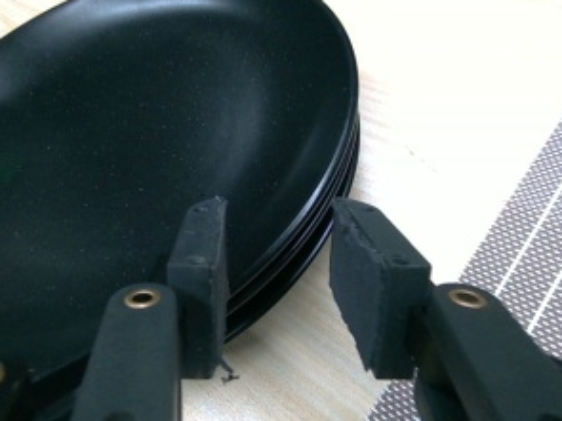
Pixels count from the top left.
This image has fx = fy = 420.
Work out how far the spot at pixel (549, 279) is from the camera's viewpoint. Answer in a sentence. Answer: That's 14.8 cm.
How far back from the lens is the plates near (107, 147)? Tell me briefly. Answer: Around 20.4 cm.
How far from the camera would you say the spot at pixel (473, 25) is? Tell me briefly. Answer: Roughly 22.1 cm.
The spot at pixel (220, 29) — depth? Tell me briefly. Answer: Close to 21.6 cm.
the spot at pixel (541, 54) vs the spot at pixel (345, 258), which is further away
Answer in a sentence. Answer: I'd go with the spot at pixel (541, 54).
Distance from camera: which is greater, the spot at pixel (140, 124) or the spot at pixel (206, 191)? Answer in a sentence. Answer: The spot at pixel (140, 124) is farther.
